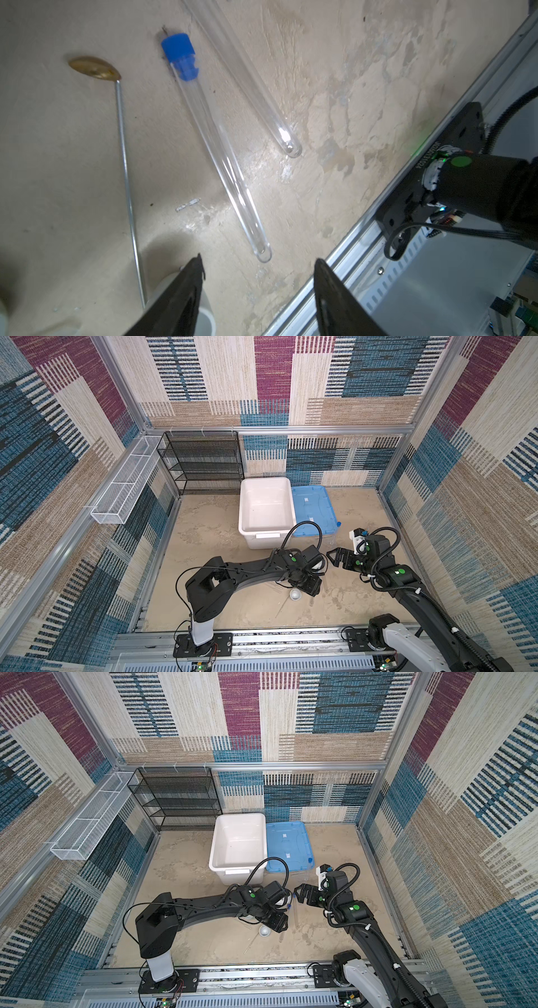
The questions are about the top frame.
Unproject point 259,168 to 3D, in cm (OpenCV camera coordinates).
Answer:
(0.1, 0.5, 14.7)

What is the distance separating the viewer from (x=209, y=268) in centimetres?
14.8

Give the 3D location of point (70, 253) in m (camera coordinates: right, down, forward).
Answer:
(-0.111, 0.051, 0.112)

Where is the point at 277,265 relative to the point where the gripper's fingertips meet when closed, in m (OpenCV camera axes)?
(0.019, 0.039, 0.080)

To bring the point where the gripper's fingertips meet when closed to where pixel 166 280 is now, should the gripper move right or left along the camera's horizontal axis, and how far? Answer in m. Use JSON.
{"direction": "left", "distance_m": 0.063}

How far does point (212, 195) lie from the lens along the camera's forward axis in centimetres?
13.8

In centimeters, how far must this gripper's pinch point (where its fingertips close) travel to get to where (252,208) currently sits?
6.0

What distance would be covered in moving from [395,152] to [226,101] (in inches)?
7.59

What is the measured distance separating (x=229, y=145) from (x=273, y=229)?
0.261 ft

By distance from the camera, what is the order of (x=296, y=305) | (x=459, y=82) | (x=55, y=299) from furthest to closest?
(x=459, y=82) → (x=296, y=305) → (x=55, y=299)

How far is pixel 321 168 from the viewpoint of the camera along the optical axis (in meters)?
0.171

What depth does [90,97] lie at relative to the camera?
0.332ft

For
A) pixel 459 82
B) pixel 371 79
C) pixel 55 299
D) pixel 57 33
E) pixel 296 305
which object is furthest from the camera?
pixel 459 82

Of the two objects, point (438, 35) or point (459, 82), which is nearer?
point (438, 35)

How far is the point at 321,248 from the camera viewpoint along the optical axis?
192mm

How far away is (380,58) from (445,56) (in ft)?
0.340

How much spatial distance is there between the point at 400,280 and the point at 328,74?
282 millimetres

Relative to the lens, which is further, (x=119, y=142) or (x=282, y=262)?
(x=282, y=262)

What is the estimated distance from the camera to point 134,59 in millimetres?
105

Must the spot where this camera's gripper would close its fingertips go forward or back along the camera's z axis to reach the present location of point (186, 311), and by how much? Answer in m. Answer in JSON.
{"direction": "back", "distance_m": 0.017}

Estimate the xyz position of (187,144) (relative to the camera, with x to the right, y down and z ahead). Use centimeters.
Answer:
(-4.7, -1.1, 12.4)

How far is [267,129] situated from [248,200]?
5.4cm

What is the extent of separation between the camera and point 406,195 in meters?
0.215

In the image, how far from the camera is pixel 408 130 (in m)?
0.208

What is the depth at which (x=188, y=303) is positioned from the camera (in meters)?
0.078

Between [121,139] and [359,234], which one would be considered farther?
[359,234]
